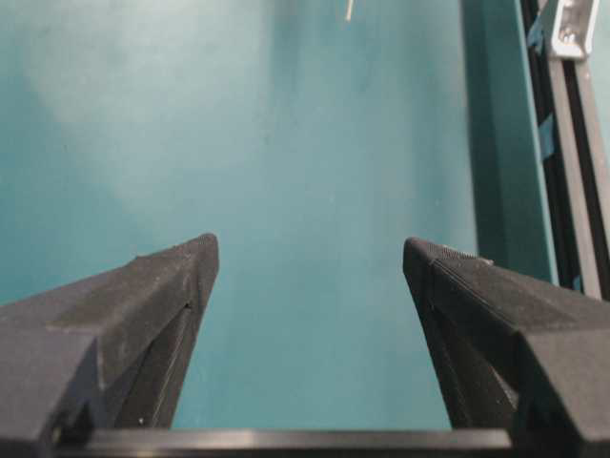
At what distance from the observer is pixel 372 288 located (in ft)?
0.856

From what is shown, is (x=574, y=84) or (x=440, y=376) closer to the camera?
(x=440, y=376)

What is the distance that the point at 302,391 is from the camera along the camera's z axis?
0.786ft

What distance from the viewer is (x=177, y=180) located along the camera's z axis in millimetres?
280

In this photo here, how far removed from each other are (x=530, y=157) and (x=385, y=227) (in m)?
0.084

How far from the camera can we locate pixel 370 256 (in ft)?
0.879

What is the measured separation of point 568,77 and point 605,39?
8.3 cm

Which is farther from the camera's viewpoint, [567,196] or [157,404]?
[567,196]

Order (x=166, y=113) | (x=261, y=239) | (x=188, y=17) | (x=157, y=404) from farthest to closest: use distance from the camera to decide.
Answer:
(x=188, y=17) > (x=166, y=113) > (x=261, y=239) > (x=157, y=404)

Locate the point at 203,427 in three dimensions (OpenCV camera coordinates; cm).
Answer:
(-3.5, 7.8, 23.2)

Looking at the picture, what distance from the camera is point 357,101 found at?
0.306 meters

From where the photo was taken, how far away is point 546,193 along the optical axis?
269 millimetres

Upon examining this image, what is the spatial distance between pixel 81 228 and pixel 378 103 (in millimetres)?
155

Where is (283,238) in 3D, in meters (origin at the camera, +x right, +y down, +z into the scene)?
(-0.005, 0.006, 0.270)

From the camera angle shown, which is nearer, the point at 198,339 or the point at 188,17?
the point at 198,339

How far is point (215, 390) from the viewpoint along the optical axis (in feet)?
0.781

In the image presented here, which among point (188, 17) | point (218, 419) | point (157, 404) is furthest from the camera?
point (188, 17)

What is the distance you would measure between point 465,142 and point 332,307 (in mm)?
110

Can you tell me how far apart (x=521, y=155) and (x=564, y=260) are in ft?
0.230

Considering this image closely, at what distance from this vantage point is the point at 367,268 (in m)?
0.265

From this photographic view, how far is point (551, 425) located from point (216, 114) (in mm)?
241

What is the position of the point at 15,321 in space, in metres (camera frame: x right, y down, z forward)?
(-0.046, 0.016, 0.100)

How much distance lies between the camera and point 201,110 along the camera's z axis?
299 mm
